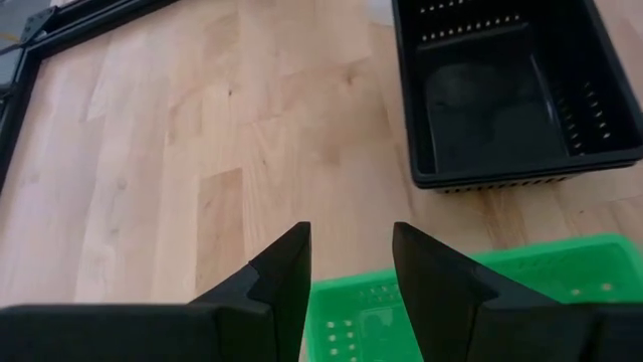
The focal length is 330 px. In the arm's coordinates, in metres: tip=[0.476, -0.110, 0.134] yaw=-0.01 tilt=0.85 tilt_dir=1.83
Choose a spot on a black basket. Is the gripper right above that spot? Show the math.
Black basket: at (523, 111)
Going straight down, the gripper lands at: (381, 274)
Gap right in the image ≈ 0.107 m
Gap up in the image ≈ 0.121 m
Image right, in the arm's axes = (cos(yaw), sin(yaw)) = (cos(-0.01), sin(-0.01)) = (1.000, -0.010)
Image up, in the arm's axes = (-sin(yaw), cos(yaw)) = (0.010, 1.000)
Move = gap right × image right + gap up × image up = 0.107 × (1.000, -0.010) + 0.121 × (0.010, 1.000) = (0.108, 0.120) m
Target = tip + move = (0.476, -0.110) + (0.108, 0.120) = (0.584, 0.010) m
Length of the move = √(0.108² + 0.120²) = 0.161 m
Lined up (within 0.02 m)? 0.161 ≥ 0.02, so no
